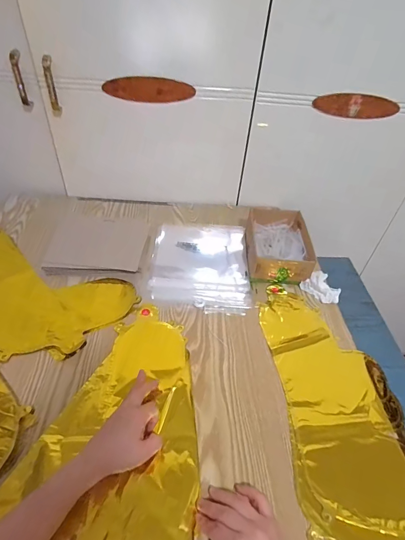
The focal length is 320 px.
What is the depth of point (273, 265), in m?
0.691
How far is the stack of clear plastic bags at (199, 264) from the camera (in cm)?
71.8
